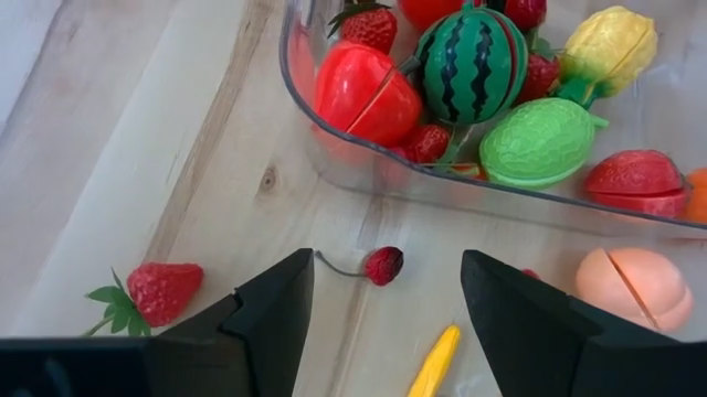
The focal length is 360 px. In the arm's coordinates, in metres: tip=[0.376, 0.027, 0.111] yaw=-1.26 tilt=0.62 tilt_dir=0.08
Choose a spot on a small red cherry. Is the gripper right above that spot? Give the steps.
Small red cherry: pixel (384, 265)
Where the gripper would land: (346, 278)
Offset right in the image ≈ 0.020 m
Offset up in the image ≈ 0.006 m
Image right, in the arm's axes = (cos(yaw), sin(yaw)) = (cos(-1.26), sin(-1.26)) = (0.306, -0.952)
Image up, in the arm's axes = (-sin(yaw), cos(yaw)) = (0.952, 0.306)
Move = offset right · image right + offset up · image up = 0.020 · (0.306, -0.952) + 0.006 · (0.952, 0.306) = (0.012, -0.017) m
Target = tip + move = (0.376, 0.027) + (0.012, -0.017) = (0.388, 0.010) m
Length of the move = √(0.012² + (-0.017)²) = 0.021 m
Lined up (within 0.02 m)? 0.021 ≥ 0.02, so no
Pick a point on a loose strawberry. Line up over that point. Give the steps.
Loose strawberry: pixel (164, 289)
Where the gripper would land: (346, 278)
Offset right in the image ≈ -0.090 m
Offset up in the image ≈ -0.007 m
Image right, in the arm's axes = (cos(yaw), sin(yaw)) = (cos(-1.26), sin(-1.26)) = (0.306, -0.952)
Image up, in the arm's axes = (-sin(yaw), cos(yaw)) = (0.952, 0.306)
Move = offset right · image right + offset up · image up = -0.090 · (0.306, -0.952) + (-0.007) · (0.952, 0.306) = (-0.034, 0.084) m
Target = tip + move = (0.376, 0.027) + (-0.034, 0.084) = (0.342, 0.111) m
Length of the move = √((-0.034)² + 0.084²) = 0.091 m
Lined up to begin with (within 0.02 m)? 0.091 ≥ 0.02, so no
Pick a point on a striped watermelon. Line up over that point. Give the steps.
Striped watermelon: pixel (471, 66)
Where the gripper would land: (346, 278)
Offset right in the image ≈ 0.053 m
Offset up in the image ≈ 0.100 m
Image right, in the arm's axes = (cos(yaw), sin(yaw)) = (cos(-1.26), sin(-1.26)) = (0.306, -0.952)
Image up, in the arm's axes = (-sin(yaw), cos(yaw)) = (0.952, 0.306)
Move = offset right · image right + offset up · image up = 0.053 · (0.306, -0.952) + 0.100 · (0.952, 0.306) = (0.111, -0.020) m
Target = tip + move = (0.376, 0.027) + (0.111, -0.020) = (0.487, 0.007) m
Length of the move = √(0.111² + (-0.020)²) = 0.113 m
Lined up to begin with (within 0.02 m)? 0.113 ≥ 0.02, so no
